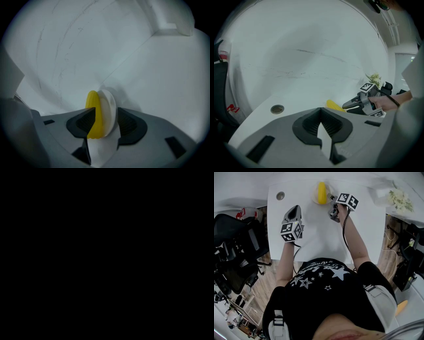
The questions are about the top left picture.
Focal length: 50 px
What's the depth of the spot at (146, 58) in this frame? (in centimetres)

10.8

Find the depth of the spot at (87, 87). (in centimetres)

23.2

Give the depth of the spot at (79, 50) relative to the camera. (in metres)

0.126

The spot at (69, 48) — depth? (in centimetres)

11.3

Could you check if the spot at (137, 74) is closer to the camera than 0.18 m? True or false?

true

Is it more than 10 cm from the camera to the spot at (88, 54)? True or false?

true

